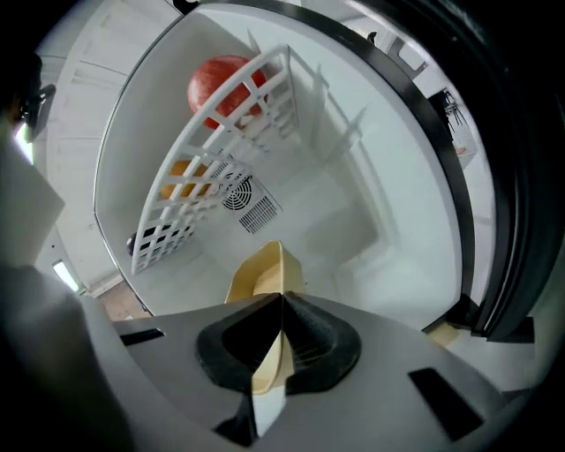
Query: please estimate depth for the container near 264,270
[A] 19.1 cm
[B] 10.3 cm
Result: [A]
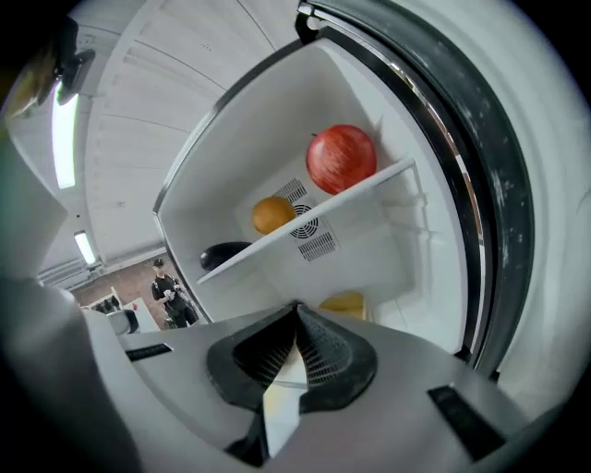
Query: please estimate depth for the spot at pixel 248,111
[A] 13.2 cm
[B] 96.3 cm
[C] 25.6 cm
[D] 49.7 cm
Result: [A]
